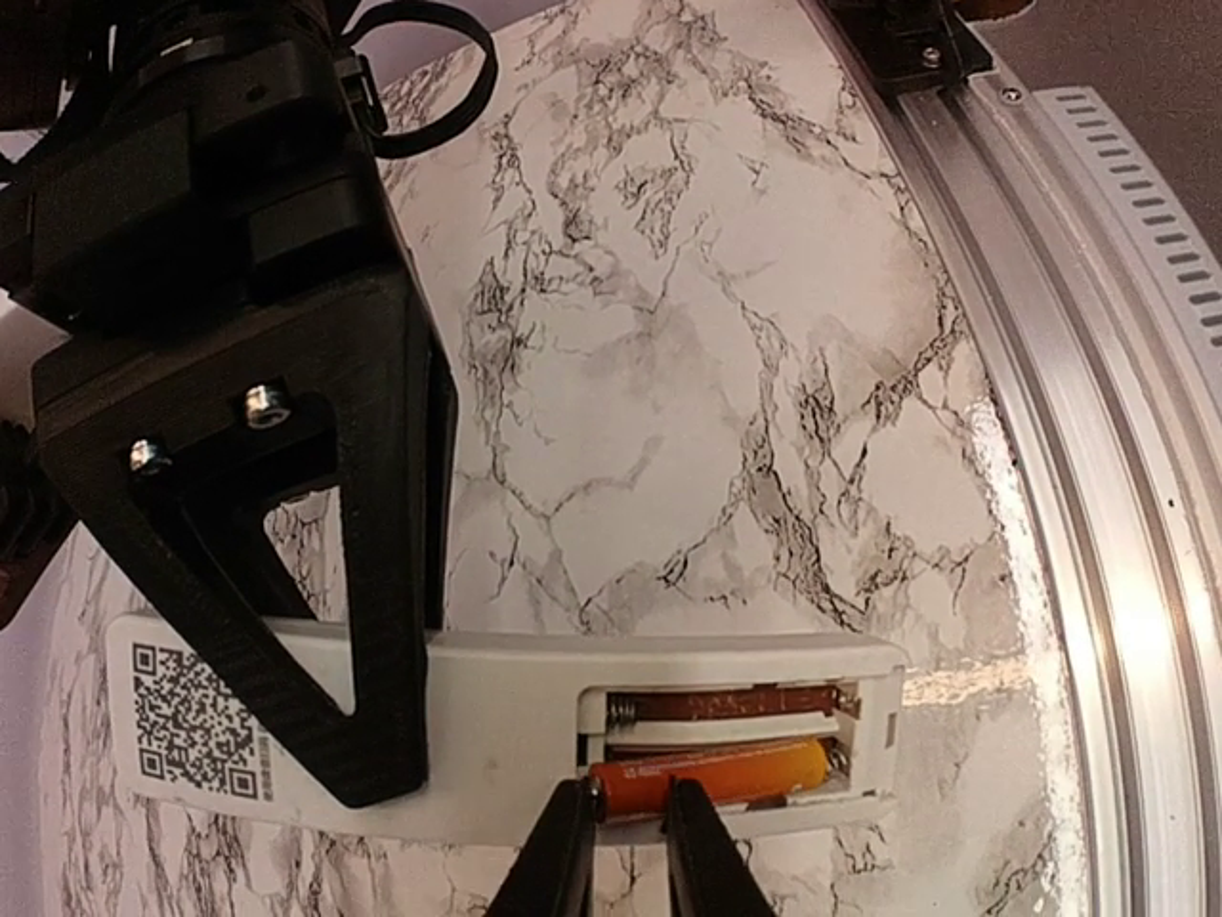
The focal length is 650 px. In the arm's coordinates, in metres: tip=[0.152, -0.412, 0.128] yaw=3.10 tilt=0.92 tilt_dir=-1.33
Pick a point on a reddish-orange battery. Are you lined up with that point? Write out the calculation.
Reddish-orange battery: at (753, 772)
Spot straight below the gripper: (629, 806)
Error right in the picture ≈ 0.017 m
Error up in the picture ≈ 0.004 m
Picture right, in the arm's axes = (cos(yaw), sin(yaw)) = (cos(3.10), sin(3.10)) = (-0.999, 0.042)
Picture up, in the arm's axes = (-sin(yaw), cos(yaw)) = (-0.042, -0.999)
Move = error right · picture right + error up · picture up = 0.017 · (-0.999, 0.042) + 0.004 · (-0.042, -0.999) = (-0.017, -0.003) m
New position = tip + move = (0.152, -0.412) + (-0.017, -0.003) = (0.135, -0.415) m
Length of the move = √((-0.017)² + (-0.003)²) = 0.017 m
Lined up (within 0.02 m)? 0.017 < 0.02, so yes
